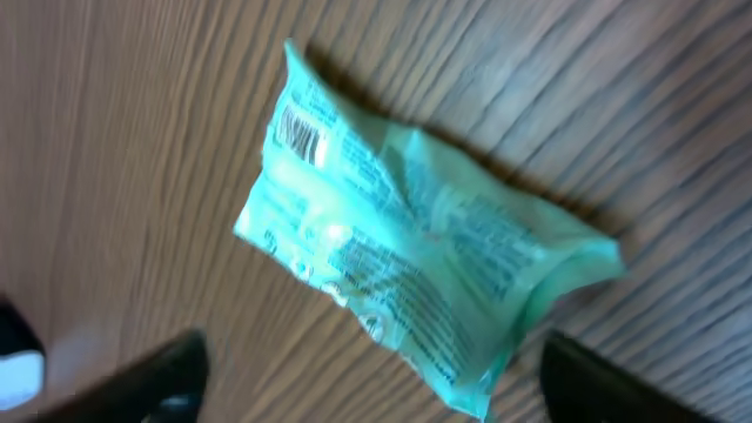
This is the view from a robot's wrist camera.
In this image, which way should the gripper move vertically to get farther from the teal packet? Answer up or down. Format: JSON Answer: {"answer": "down"}
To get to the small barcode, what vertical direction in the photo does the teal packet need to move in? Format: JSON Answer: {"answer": "up"}
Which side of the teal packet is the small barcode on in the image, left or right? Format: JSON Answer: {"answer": "left"}
